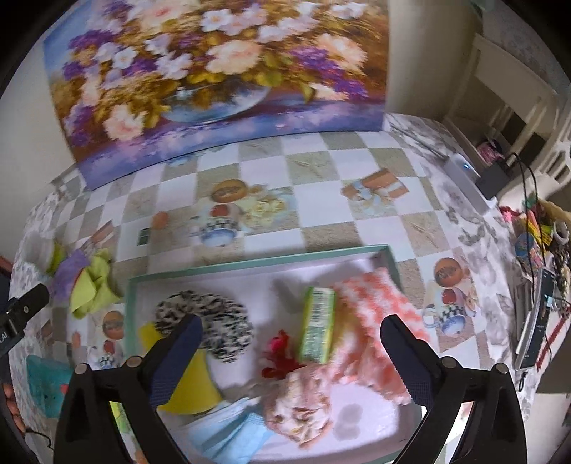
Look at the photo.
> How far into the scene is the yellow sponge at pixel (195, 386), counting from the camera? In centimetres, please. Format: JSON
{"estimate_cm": 15.9}
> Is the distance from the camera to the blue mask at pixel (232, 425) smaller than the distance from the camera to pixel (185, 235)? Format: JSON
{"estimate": true}
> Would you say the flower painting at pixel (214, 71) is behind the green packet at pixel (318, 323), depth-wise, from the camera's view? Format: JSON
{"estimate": true}
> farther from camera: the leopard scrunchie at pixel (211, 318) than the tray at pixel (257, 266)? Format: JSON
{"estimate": false}
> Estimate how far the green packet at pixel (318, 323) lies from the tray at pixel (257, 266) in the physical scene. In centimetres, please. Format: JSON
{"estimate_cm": 8.7}
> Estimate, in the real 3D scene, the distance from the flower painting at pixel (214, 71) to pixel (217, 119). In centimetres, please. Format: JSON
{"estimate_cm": 8.0}
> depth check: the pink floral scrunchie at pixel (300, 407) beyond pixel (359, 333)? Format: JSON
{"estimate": false}
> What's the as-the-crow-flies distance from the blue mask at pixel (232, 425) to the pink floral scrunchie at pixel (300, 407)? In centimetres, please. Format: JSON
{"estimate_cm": 7.9}
